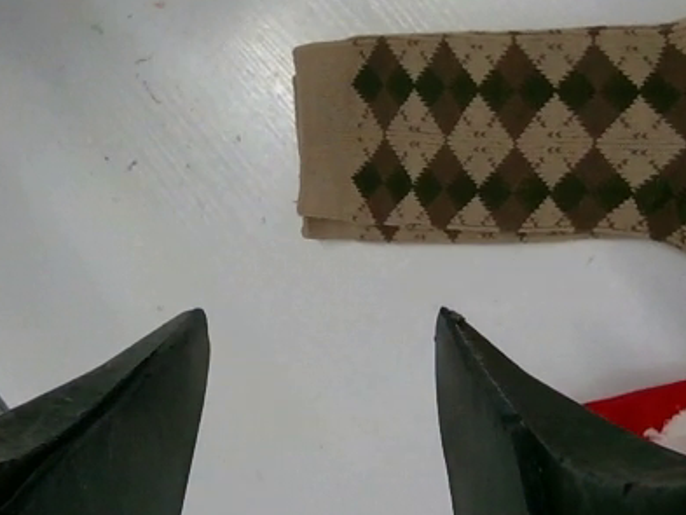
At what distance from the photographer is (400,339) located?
31.1 centimetres

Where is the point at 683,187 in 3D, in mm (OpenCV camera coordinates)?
(122, -25, 243)

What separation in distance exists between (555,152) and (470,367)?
6.72 inches

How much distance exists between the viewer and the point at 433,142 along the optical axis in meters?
0.277

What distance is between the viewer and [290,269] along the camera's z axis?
324 millimetres

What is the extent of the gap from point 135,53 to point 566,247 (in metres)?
0.219

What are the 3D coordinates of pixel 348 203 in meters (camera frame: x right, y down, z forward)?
(0.002, -0.023, 0.294)

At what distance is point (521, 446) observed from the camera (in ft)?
0.261

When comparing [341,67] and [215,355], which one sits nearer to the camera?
[341,67]

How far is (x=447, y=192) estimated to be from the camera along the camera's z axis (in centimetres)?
27.9

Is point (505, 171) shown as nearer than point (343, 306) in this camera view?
Yes

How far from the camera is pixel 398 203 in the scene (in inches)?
11.35

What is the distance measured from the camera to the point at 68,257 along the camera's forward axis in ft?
1.227

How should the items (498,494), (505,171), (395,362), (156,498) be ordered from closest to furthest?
(498,494) → (156,498) → (505,171) → (395,362)

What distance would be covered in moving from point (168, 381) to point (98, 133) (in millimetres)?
263

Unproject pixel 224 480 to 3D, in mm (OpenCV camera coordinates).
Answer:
(-63, 119, 368)

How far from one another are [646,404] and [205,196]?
8.48 inches

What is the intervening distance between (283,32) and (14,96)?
0.536ft

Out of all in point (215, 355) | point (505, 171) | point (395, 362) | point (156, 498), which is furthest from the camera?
point (215, 355)

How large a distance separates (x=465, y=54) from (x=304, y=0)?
3.03 inches

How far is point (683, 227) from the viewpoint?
0.247 m

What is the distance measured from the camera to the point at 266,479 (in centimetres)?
35.7

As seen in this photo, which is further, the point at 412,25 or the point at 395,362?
the point at 395,362
